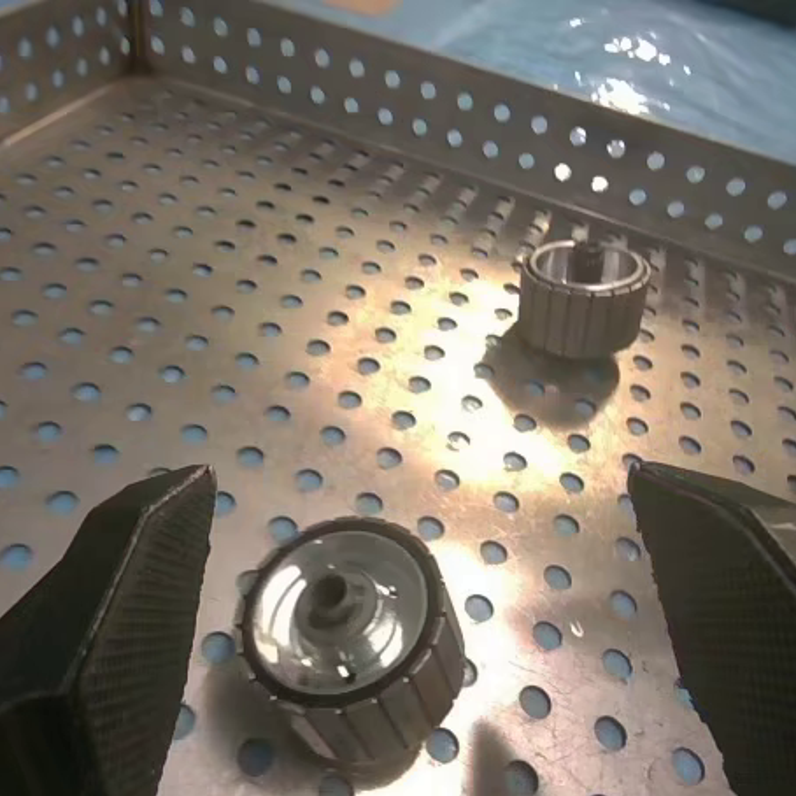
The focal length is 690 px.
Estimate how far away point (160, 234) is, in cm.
22.1
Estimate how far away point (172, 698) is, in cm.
8.3
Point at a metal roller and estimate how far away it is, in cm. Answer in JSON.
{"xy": [351, 642], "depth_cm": 11.0}
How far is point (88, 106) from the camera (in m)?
0.270
